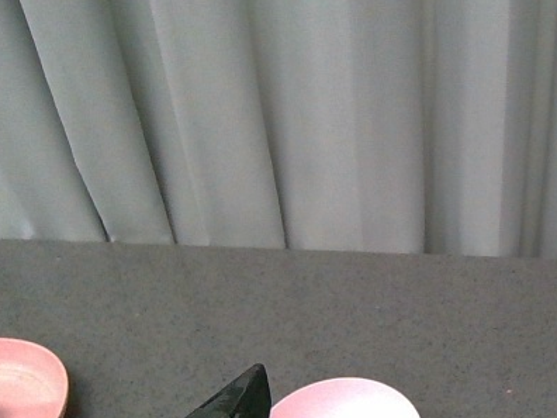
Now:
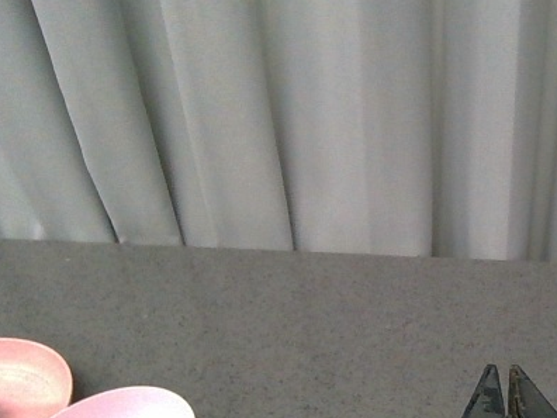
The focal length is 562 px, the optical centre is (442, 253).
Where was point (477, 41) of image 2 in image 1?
[467, 38]
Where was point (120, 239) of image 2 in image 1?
[111, 239]
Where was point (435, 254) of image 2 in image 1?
[427, 250]
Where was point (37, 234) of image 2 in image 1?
[27, 234]
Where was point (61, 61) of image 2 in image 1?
[50, 60]
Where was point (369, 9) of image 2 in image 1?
[359, 6]
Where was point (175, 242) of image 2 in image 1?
[166, 241]
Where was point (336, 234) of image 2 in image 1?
[329, 232]
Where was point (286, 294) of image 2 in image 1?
[278, 292]
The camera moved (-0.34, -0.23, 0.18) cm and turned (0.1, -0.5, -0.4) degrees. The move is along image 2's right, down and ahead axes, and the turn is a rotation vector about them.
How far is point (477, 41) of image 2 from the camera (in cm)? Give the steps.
In image 1: (467, 38)
Lens distortion: small
Corrected for the turn = (467, 38) rotated by (-0.1, 0.5, 0.4) degrees = (473, 39)
Parallax in x = 473 − 477 = -4 px, too small to triangulate
Depth by eye ≈ 58.3 cm
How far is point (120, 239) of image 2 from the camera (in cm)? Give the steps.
In image 1: (111, 239)
Lens distortion: small
Corrected for the turn = (111, 239) rotated by (-0.1, 0.5, 0.4) degrees = (118, 238)
Parallax in x = 118 − 120 = -2 px, too small to triangulate
Depth by eye ≈ 70.9 cm
